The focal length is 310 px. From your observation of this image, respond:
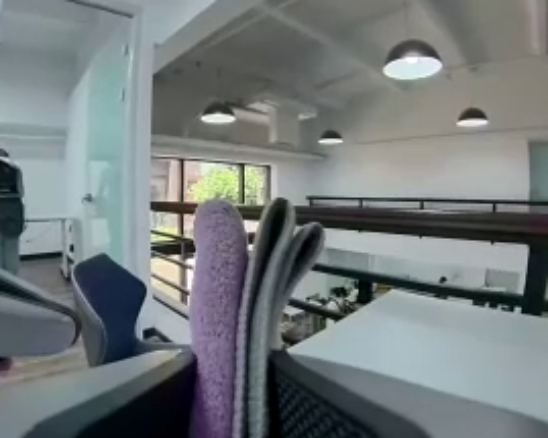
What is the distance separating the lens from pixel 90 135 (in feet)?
8.04

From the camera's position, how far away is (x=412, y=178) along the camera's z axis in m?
6.40

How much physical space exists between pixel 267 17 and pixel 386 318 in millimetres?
4500

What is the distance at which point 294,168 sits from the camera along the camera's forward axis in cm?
772.2

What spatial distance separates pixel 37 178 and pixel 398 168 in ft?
22.29

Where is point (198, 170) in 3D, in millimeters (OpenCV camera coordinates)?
(-1558, -1016, 6191)

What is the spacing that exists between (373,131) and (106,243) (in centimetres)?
616.4

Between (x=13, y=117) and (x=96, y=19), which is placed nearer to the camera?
(x=96, y=19)

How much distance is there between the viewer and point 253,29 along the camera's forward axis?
13.749 feet

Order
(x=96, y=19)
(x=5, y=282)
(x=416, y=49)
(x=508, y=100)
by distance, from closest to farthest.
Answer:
(x=5, y=282) < (x=96, y=19) < (x=416, y=49) < (x=508, y=100)

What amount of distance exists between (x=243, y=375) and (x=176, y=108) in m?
5.78

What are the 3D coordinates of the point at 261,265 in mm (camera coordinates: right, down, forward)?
(-4, 17, 113)

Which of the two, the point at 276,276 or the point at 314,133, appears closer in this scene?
the point at 276,276

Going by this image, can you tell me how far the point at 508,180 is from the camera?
514.1 cm

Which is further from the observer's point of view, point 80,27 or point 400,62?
point 400,62

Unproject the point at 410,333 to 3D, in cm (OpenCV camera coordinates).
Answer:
(29.8, 24.8, 63.3)

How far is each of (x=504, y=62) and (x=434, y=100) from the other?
1559 mm

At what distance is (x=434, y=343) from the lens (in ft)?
1.92

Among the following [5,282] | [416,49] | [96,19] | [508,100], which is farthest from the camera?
[508,100]

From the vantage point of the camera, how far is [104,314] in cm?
97.8

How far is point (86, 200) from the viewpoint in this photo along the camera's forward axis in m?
2.60

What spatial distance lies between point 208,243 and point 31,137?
16.058 ft

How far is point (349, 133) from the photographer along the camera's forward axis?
23.348 ft
